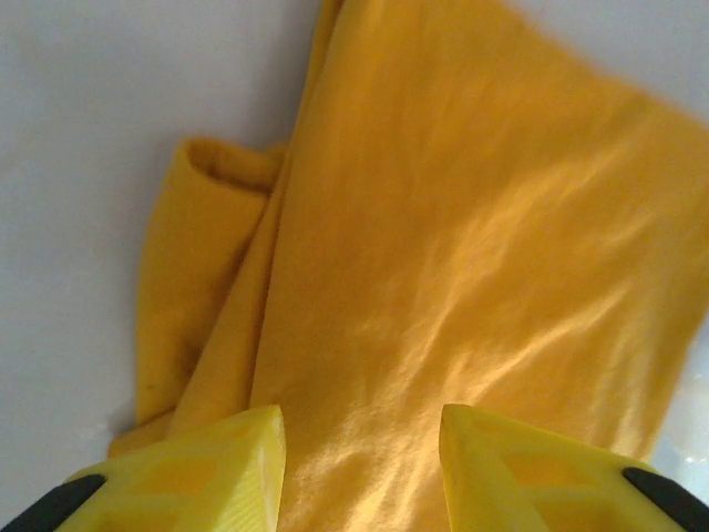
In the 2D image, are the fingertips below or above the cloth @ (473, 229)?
Below
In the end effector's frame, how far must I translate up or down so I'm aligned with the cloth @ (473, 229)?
2.5 cm up
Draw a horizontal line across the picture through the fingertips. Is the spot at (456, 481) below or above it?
Below
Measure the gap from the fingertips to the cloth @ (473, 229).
About 6.9 cm
